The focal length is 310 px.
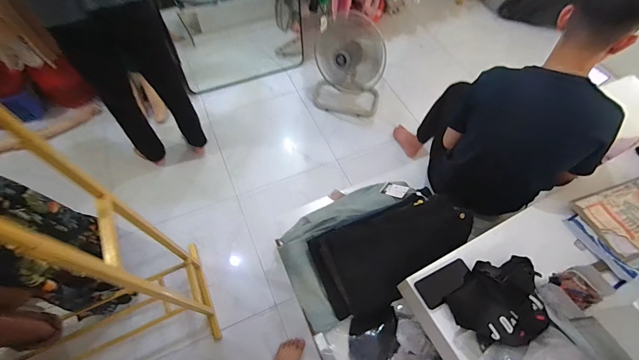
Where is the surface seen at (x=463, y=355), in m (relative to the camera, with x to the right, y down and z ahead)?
(0.358, 0.440, 0.788)

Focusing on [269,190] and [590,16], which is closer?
[590,16]

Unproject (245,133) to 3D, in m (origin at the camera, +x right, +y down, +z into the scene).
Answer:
(-0.461, -0.287, 1.892)

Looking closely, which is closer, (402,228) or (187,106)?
(402,228)

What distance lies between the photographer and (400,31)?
247.4 cm

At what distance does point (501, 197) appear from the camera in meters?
1.06

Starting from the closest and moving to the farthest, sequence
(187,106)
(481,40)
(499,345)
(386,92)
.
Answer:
1. (499,345)
2. (187,106)
3. (386,92)
4. (481,40)

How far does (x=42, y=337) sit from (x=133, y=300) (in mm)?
422

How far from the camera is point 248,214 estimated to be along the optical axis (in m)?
1.58

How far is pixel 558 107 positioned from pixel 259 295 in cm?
130.9

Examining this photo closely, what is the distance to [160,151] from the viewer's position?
165.7 cm

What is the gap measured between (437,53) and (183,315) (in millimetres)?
2420

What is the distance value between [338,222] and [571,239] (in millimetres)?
703

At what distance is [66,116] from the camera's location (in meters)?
1.82

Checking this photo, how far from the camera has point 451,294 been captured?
2.769 ft

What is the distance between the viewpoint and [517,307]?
29.90 inches

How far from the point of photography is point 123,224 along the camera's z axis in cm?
161.2

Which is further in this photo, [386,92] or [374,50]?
[386,92]

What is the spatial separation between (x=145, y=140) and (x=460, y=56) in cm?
226.9

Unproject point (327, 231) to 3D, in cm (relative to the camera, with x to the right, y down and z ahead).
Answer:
(2.6, 17.4, 104.2)

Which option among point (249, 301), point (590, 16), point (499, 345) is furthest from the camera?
point (249, 301)

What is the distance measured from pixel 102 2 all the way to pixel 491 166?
1423 mm

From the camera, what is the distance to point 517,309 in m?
0.76
